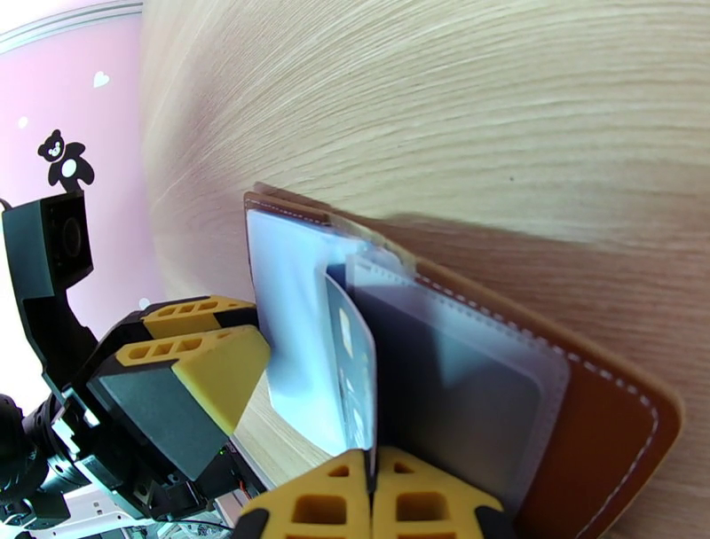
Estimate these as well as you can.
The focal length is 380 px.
Q: Would you say pixel (183, 332) or pixel (652, 423) is farther from the camera?
A: That would be pixel (183, 332).
Q: Would you say pixel (423, 298) or pixel (603, 161) is farther from the camera?
A: That would be pixel (423, 298).
Q: Pixel (183, 332) and pixel (652, 423): distance, in centimetres? No need to be exact.
A: roughly 18 centimeters
Q: please estimate depth for pixel (468, 262)
In centimetres, please. No need to be exact.
A: Around 8 centimeters.
Q: how far away is pixel (516, 483) from the camera in this shot
In centimetres, please. No need to be exact.
A: It's 7 centimeters away.
